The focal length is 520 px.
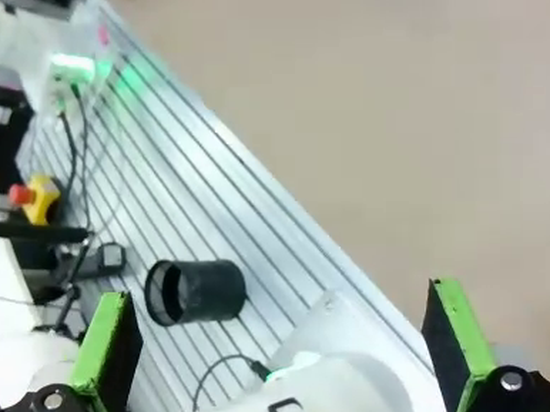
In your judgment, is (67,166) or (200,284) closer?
(200,284)

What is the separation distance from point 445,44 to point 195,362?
0.52 m

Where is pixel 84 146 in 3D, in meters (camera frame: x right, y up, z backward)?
(-0.354, 0.109, -0.918)

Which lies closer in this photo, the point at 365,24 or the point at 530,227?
the point at 530,227

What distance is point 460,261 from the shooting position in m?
0.34

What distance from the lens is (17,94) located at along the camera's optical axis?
2.20m

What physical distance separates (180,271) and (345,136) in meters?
0.29

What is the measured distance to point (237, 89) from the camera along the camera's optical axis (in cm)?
48.3

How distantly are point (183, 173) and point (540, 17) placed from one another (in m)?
0.54

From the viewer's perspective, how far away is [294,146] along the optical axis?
0.43 metres

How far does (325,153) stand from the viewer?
16.34 inches

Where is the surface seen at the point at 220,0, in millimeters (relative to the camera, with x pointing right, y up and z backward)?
(-56, 213, -509)

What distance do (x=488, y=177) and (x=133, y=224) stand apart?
599 mm

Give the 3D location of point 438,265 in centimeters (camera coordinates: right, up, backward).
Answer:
(11.3, -4.2, -34.8)

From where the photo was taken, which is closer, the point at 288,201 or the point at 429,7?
the point at 429,7

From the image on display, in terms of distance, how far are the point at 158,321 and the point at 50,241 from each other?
7.81 inches

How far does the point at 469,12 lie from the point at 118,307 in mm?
323

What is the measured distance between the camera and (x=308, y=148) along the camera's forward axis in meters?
0.43

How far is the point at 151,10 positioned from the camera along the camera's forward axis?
23.15 inches

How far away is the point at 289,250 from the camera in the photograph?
600 millimetres

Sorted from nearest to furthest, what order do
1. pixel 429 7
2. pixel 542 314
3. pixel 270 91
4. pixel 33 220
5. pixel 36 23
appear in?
pixel 542 314
pixel 429 7
pixel 270 91
pixel 36 23
pixel 33 220

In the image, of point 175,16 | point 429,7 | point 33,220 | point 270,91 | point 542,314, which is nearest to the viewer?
point 542,314

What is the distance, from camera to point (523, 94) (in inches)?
12.37
